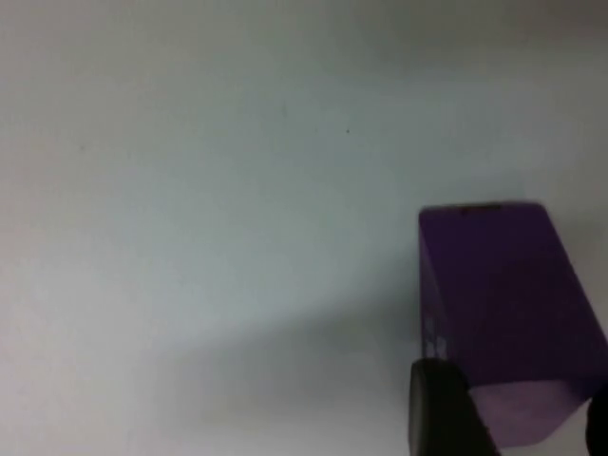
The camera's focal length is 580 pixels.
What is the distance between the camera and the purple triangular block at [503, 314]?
about 120 mm
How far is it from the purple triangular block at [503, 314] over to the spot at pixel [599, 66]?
about 65 mm
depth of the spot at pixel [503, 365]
about 112 mm
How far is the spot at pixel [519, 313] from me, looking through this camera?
about 120 mm
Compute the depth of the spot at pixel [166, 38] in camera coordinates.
about 125 mm
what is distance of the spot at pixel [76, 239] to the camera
about 129 mm
